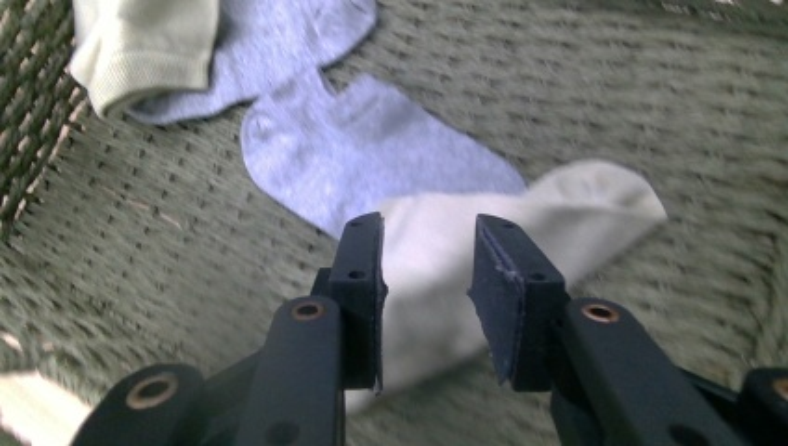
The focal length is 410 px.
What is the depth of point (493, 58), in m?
0.20
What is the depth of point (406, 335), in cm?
17.6
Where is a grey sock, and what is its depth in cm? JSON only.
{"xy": [348, 149], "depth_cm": 20.8}
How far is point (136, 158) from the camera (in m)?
0.24
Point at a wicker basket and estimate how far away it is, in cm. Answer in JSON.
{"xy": [157, 257], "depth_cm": 22.4}
